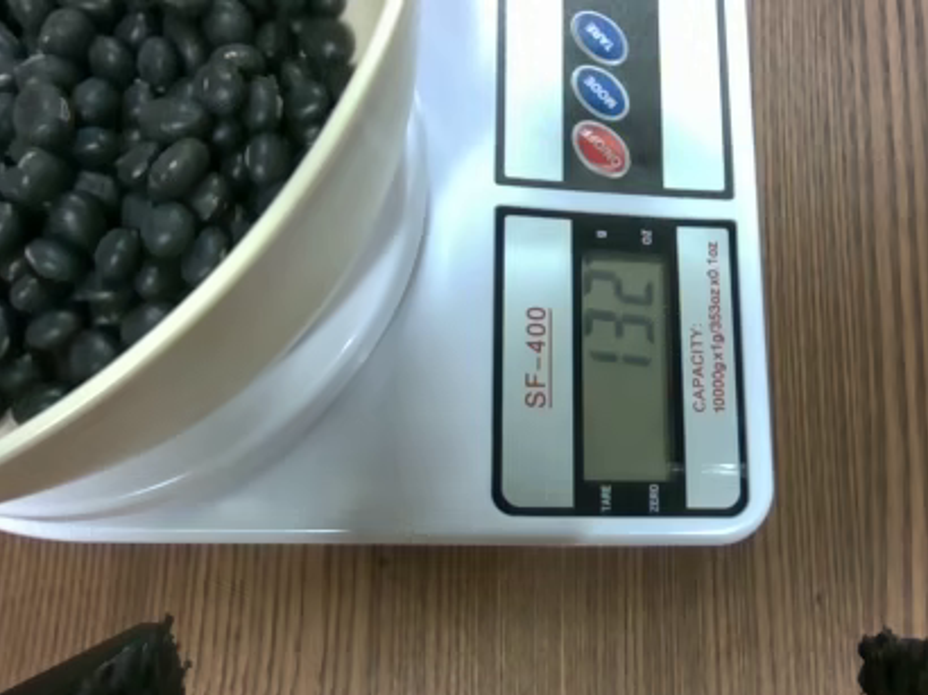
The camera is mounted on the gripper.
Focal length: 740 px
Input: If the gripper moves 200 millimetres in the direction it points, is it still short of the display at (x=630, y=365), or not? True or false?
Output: False
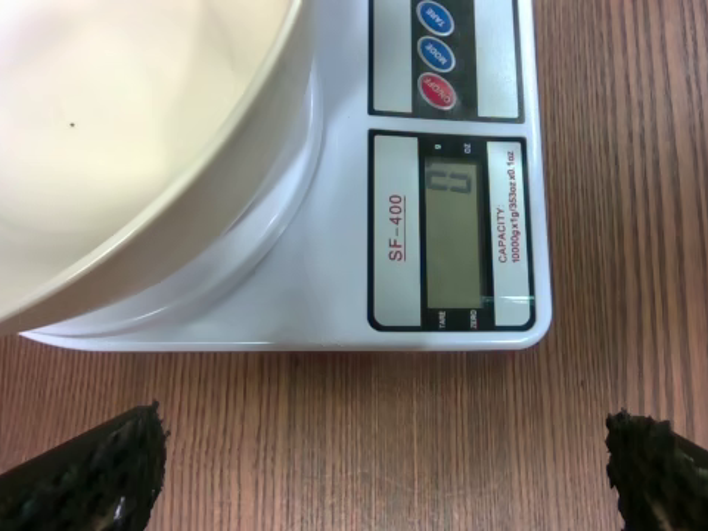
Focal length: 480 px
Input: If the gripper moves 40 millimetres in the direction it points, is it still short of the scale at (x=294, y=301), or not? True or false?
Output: True
